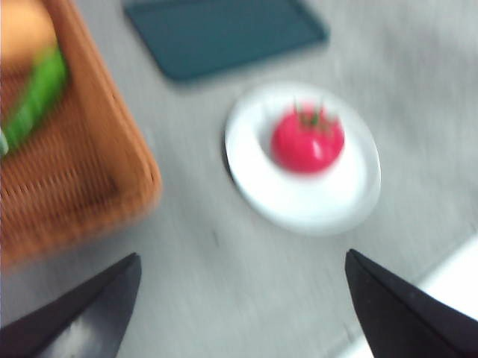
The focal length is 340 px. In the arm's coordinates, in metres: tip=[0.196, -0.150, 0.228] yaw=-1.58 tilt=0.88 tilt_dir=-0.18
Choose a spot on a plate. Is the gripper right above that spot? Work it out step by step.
Plate: pixel (328, 205)
Where the gripper would land: (199, 325)
Offset right in the picture ≈ 0.138 m
Offset up in the picture ≈ 0.126 m
Picture right, in the arm's axes = (cos(yaw), sin(yaw)) = (cos(-1.58), sin(-1.58)) = (-0.009, -1.000)
Picture up, in the arm's axes = (-sin(yaw), cos(yaw)) = (1.000, -0.009)
Move = offset right * picture right + offset up * picture up = 0.138 * (-0.009, -1.000) + 0.126 * (1.000, -0.009) = (0.125, -0.139) m
Goal = tip + move = (0.196, -0.150) + (0.125, -0.139) = (0.321, -0.289) m
Distance to move = sqrt(0.125^2 + (-0.139)^2) = 0.187 m
Lined up (within 0.02 m)? 0.187 >= 0.02, so no
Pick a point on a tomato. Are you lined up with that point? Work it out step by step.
Tomato: pixel (307, 139)
Where the gripper would land: (199, 325)
Offset right in the picture ≈ 0.097 m
Offset up in the picture ≈ 0.175 m
Picture right, in the arm's axes = (cos(yaw), sin(yaw)) = (cos(-1.58), sin(-1.58)) = (-0.009, -1.000)
Picture up, in the arm's axes = (-sin(yaw), cos(yaw)) = (1.000, -0.009)
Move = offset right * picture right + offset up * picture up = 0.097 * (-0.009, -1.000) + 0.175 * (1.000, -0.009) = (0.174, -0.099) m
Goal = tip + move = (0.196, -0.150) + (0.174, -0.099) = (0.370, -0.249) m
Distance to move = sqrt(0.174^2 + (-0.099)^2) = 0.200 m
Lined up (within 0.02 m)? 0.200 >= 0.02, so no
